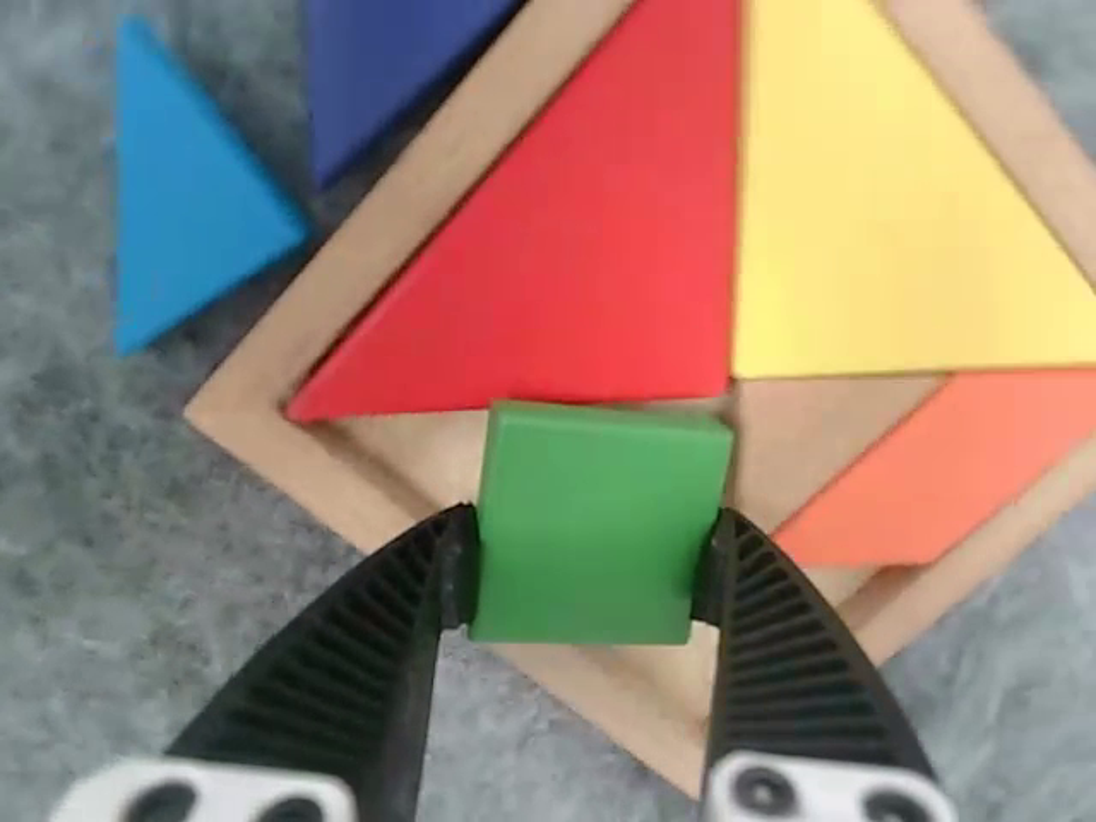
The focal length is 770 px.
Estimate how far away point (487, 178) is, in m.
0.114
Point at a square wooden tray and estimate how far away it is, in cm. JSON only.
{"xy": [327, 464], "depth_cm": 12.6}
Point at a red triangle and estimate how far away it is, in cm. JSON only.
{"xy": [565, 257], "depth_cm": 11.8}
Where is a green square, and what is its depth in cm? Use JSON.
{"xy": [598, 523], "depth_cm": 12.3}
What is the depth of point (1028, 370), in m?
0.133
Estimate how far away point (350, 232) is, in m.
0.115
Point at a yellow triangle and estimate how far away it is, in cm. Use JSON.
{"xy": [874, 225], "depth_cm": 12.2}
